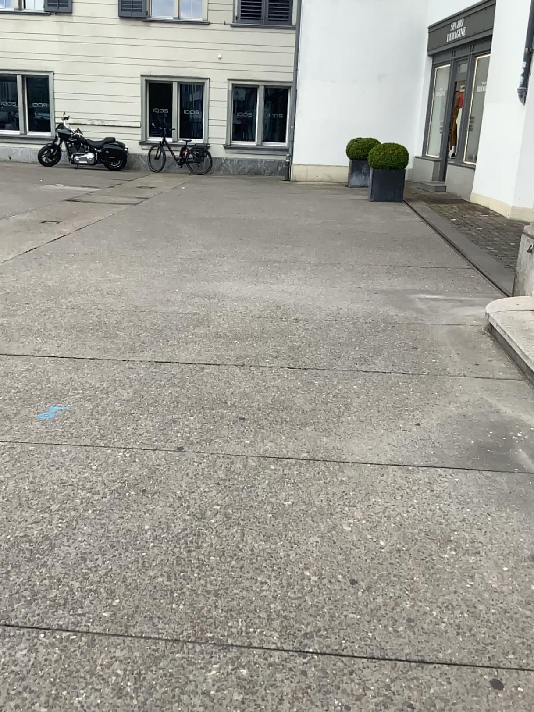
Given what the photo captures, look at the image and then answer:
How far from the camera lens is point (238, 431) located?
325cm

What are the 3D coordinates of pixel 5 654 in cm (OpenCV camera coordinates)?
(-69, 79, 186)

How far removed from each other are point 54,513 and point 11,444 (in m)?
0.64

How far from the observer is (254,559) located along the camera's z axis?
232cm

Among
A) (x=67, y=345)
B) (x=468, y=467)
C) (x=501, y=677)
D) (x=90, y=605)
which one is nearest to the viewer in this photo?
(x=501, y=677)

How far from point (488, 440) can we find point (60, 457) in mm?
1898

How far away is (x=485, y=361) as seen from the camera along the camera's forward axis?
13.8 ft

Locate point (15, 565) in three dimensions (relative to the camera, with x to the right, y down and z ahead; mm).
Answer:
(-800, 665, 2223)

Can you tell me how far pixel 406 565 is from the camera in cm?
231

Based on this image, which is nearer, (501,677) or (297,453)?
(501,677)

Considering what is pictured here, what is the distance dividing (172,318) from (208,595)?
9.85ft

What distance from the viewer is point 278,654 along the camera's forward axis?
192 cm

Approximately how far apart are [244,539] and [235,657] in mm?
551

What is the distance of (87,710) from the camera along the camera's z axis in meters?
1.71

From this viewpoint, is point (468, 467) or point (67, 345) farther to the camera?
point (67, 345)

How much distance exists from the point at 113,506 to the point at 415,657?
119cm

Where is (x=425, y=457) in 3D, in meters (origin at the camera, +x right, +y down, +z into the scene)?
(0.69, 0.44, 3.06)

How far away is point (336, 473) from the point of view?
2.89 meters

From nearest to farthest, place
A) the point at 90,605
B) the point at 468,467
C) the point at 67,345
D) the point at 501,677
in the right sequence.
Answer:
the point at 501,677 < the point at 90,605 < the point at 468,467 < the point at 67,345

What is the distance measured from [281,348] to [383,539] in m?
2.06

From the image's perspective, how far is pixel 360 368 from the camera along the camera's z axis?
4063 mm

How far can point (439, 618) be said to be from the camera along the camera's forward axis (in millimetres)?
2080
